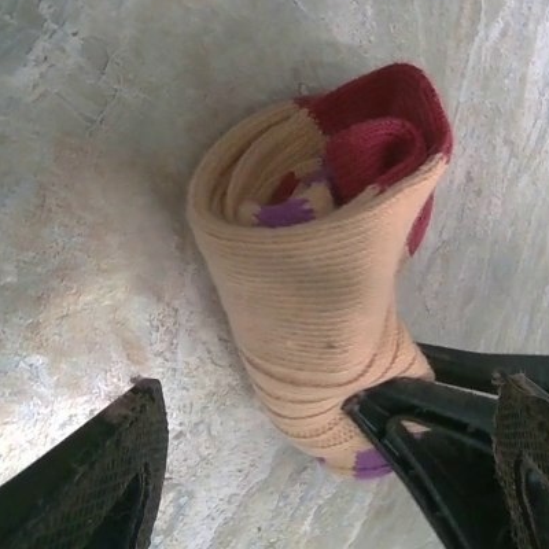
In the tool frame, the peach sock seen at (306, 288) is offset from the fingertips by 0.006 m to the left, 0.003 m up and 0.032 m forward.
